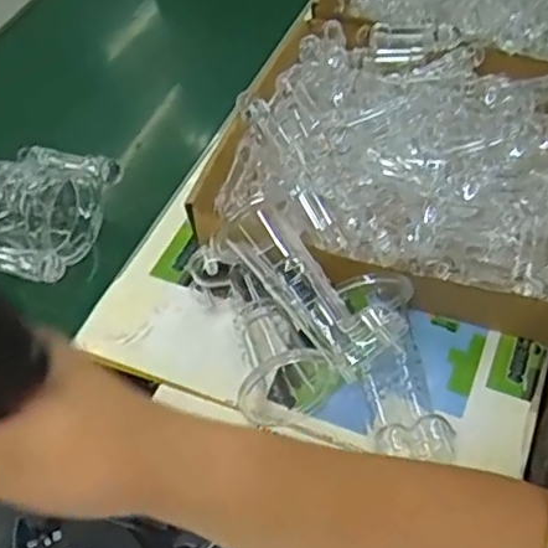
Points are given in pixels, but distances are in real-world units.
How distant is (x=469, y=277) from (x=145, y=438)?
1.008ft

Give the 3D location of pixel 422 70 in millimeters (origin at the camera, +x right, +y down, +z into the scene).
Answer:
(137, -188, 645)

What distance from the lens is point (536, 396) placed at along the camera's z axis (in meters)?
0.491

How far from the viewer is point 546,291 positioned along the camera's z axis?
19.64 inches

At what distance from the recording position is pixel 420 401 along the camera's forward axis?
0.473 metres

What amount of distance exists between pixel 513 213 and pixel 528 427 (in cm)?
15.6

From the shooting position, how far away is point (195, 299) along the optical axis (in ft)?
1.824

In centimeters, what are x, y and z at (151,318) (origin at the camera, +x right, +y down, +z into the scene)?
(-9.4, 3.4, 55.2)

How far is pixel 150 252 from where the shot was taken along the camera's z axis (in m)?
0.587

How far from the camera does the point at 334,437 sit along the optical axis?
1.589ft

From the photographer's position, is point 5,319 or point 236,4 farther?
point 236,4

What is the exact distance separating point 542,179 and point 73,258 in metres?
0.376

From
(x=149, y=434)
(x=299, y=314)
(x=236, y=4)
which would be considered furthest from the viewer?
(x=236, y=4)

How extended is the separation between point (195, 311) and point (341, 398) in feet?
0.454

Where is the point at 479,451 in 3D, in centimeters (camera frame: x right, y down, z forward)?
(14.1, 12.3, 47.6)

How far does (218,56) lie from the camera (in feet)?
4.263

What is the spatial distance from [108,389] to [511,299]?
12.59 inches

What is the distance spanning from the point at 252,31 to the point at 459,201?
860mm

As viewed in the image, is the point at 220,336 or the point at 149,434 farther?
the point at 220,336

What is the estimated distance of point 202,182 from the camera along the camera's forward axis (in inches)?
22.01

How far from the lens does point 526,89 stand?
2.042ft

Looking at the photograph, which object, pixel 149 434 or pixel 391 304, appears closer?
pixel 149 434

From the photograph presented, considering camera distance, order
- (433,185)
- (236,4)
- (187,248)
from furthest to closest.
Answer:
1. (236,4)
2. (187,248)
3. (433,185)
